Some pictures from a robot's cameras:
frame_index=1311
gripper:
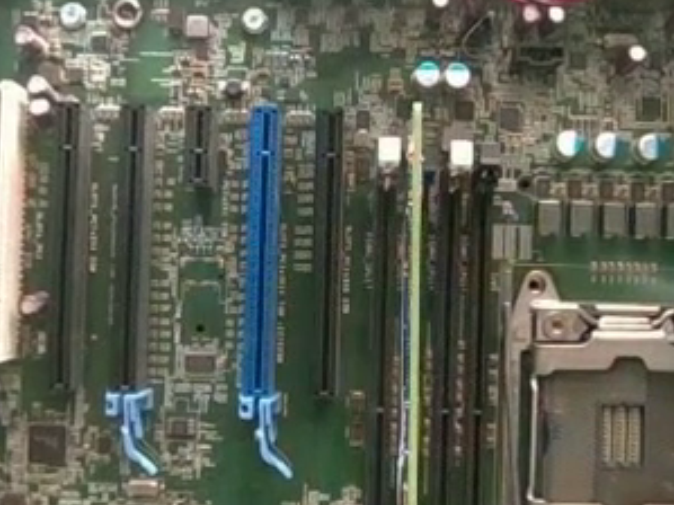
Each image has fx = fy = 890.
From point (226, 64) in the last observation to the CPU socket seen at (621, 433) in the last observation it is 175 mm.
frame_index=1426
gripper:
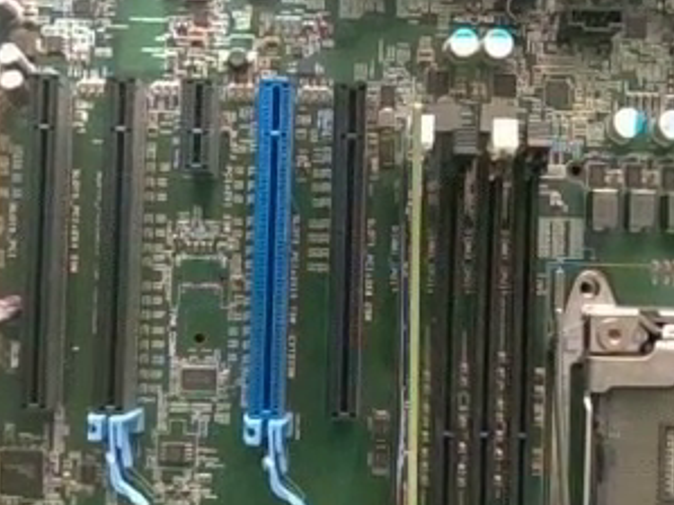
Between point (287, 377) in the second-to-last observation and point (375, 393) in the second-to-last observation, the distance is 29 mm.
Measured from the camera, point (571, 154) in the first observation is 282 mm away.
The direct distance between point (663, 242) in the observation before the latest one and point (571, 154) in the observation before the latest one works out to 43 mm.
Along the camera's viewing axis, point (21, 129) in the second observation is 248 mm out.
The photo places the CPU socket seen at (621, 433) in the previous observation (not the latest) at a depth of 282 mm.
